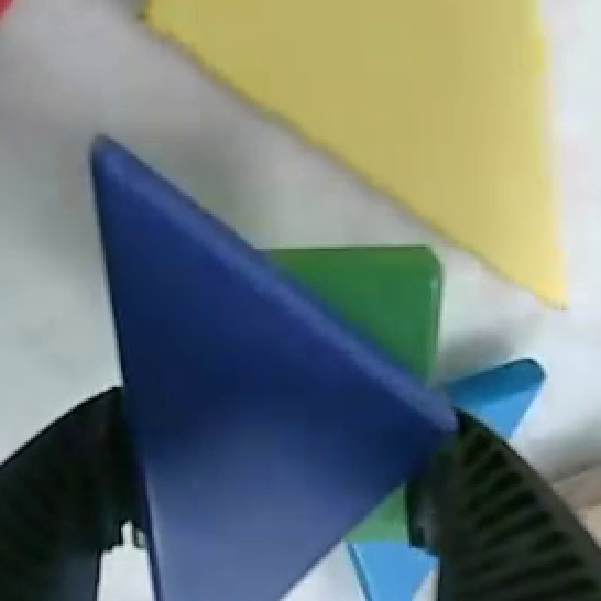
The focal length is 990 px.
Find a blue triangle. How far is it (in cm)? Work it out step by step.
Pixel: (276, 425)
Edge pixels: (128, 419), (409, 375)
Apparent size = sqrt((409 - 128)**2 + (419 - 375)**2) = 284 px
Physical size ~ 3.4 cm
Distance = focal length * physical size / apparent size = 990 * 3.4 / 284 = 11.9 cm
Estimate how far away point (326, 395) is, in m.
0.116
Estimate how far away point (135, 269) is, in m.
0.110
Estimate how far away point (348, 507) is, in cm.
12.2
